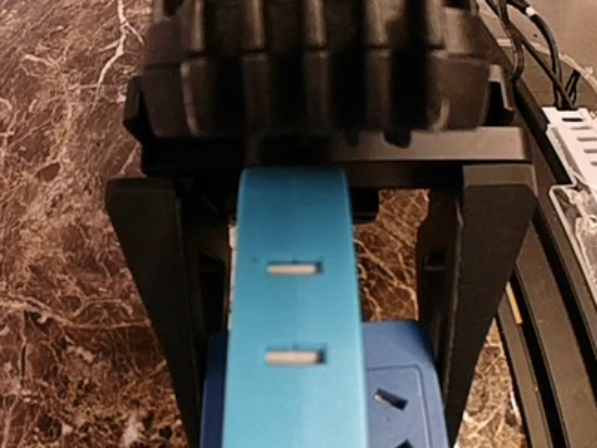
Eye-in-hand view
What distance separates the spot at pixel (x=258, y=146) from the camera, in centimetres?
11
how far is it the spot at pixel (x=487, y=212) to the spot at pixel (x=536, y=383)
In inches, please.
6
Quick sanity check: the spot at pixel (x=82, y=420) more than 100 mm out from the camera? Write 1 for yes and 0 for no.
1
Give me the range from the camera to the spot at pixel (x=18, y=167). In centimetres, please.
30
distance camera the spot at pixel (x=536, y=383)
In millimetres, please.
216
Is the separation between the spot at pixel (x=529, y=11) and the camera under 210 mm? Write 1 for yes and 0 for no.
0
